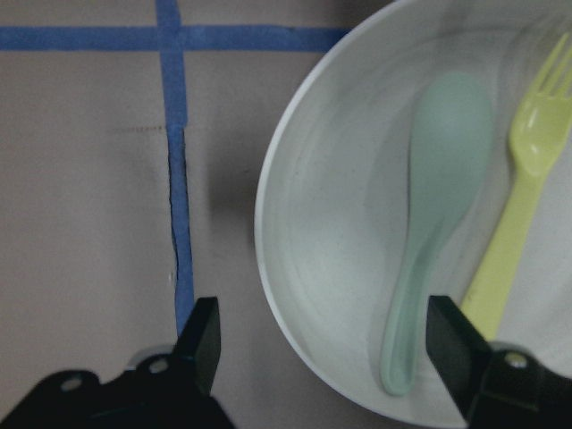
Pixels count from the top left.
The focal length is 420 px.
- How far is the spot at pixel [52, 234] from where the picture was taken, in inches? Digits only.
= 8.0
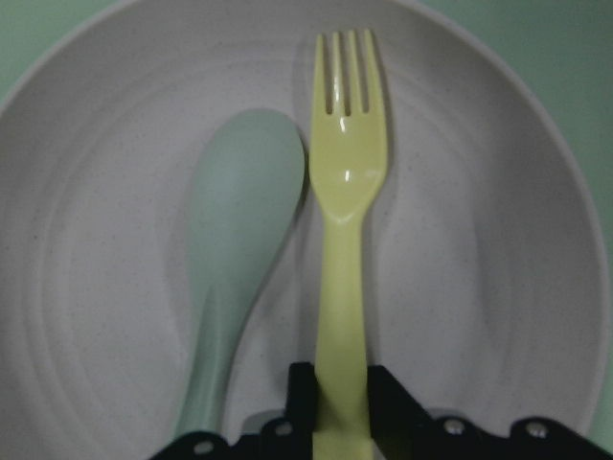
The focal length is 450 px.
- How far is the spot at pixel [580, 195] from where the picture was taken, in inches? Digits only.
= 5.2
